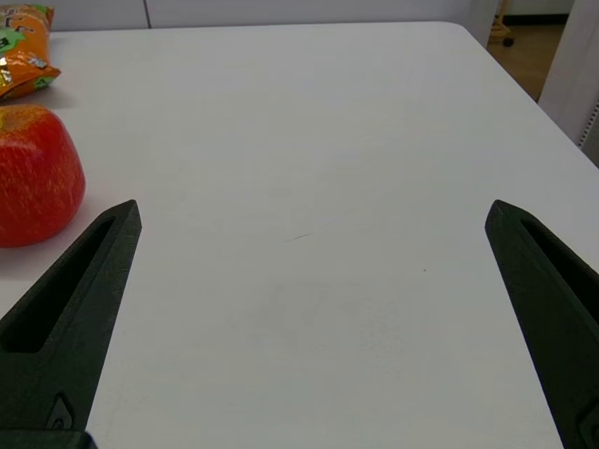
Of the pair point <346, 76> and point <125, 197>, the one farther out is point <346, 76>.
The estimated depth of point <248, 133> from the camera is 36.5 cm.
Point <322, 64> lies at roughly 49.8 cm from the camera.
